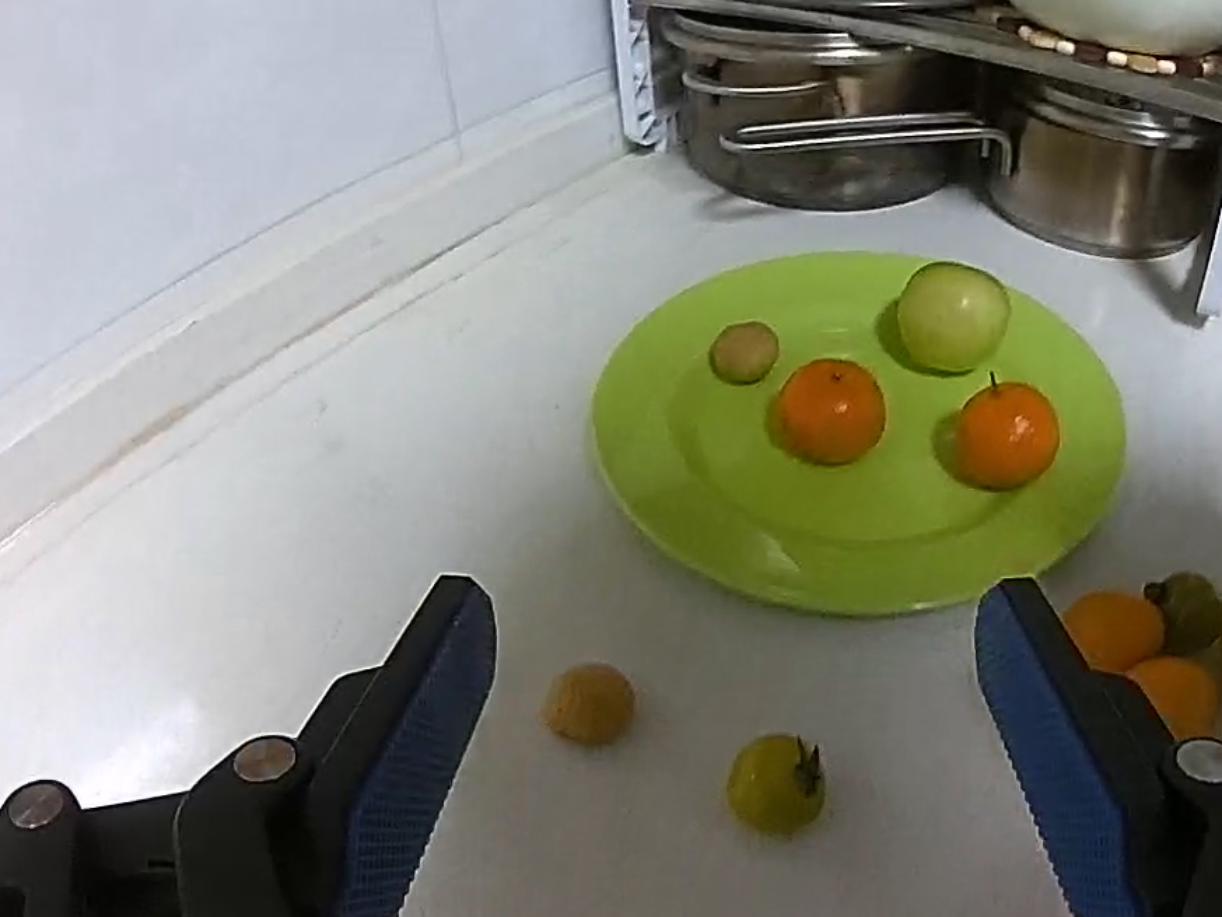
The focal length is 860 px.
For the small yellow-green fruit at (774, 784) versus the green apple at (952, 318), the bigger one in real life is the green apple.
The green plate at (641, 462), as compared with the green apple at (952, 318), is found further to the left in the image.
If the robot picked up the green apple at (952, 318), it would carry it to the small brown fruit at (746, 353) by moving it to the left in the frame.
In distance from the camera, the small brown fruit at (746, 353) compared with the small yellow-green fruit at (774, 784) is farther.
The answer for where the green apple at (952, 318) is vertically in the image relative to the small yellow-green fruit at (774, 784) is up.
Pushing the small yellow-green fruit at (774, 784) to the green plate at (641, 462) moves it, in depth from the camera, farther
